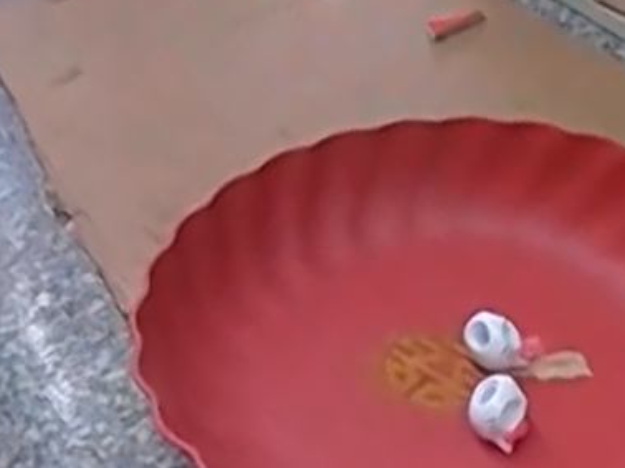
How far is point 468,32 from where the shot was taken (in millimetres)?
711

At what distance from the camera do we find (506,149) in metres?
0.54

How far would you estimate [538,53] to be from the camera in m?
0.69

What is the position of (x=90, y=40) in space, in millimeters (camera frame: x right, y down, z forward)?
(-164, -142, 790)

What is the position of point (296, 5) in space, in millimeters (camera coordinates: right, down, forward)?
(-11, -164, 774)

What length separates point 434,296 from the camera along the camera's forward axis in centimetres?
52.0

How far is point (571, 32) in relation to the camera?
2.316 ft

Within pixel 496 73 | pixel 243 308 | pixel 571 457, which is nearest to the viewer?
pixel 571 457

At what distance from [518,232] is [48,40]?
42.1 centimetres

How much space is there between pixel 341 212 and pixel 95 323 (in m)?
0.13

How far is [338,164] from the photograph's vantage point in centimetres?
53.7

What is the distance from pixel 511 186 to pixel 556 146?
0.03 metres

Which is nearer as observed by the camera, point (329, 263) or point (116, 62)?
point (329, 263)

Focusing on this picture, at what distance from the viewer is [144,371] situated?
41.9cm

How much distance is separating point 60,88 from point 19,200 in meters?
0.13

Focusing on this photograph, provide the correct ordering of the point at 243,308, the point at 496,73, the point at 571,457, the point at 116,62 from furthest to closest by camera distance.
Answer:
the point at 116,62 → the point at 496,73 → the point at 243,308 → the point at 571,457

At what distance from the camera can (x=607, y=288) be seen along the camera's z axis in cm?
49.1

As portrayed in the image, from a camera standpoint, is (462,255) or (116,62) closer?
(462,255)

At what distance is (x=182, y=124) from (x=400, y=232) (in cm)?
21.0

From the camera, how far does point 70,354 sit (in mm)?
515

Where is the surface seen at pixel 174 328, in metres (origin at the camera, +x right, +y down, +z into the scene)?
(-0.058, 0.039, 0.455)

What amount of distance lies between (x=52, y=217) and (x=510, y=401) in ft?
0.97
